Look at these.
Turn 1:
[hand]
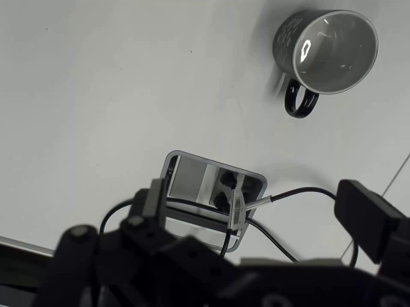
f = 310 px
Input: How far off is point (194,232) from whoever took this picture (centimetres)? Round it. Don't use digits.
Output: Fifty-four centimetres
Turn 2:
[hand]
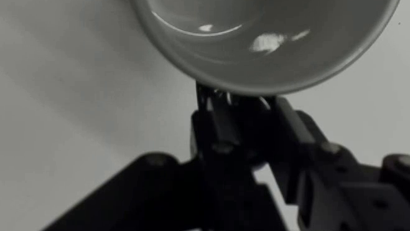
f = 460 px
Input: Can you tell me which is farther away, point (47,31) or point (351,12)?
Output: Point (47,31)
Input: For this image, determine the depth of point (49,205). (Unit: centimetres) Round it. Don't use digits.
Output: Thirty-one centimetres
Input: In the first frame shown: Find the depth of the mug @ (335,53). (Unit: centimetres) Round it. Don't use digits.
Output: Forty centimetres
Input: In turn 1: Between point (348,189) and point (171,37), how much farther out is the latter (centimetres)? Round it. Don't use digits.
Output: Twenty-six centimetres
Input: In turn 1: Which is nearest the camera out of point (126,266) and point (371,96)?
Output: Point (126,266)
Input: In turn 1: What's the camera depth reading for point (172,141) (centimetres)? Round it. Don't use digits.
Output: Forty-seven centimetres
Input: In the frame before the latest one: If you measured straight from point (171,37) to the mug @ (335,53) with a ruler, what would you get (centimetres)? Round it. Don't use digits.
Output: Twenty-one centimetres
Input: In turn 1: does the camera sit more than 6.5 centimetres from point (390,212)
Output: Yes
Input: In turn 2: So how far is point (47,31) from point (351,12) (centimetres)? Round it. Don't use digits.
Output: Eighteen centimetres
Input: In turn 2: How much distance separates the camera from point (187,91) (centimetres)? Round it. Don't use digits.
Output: Twenty-nine centimetres
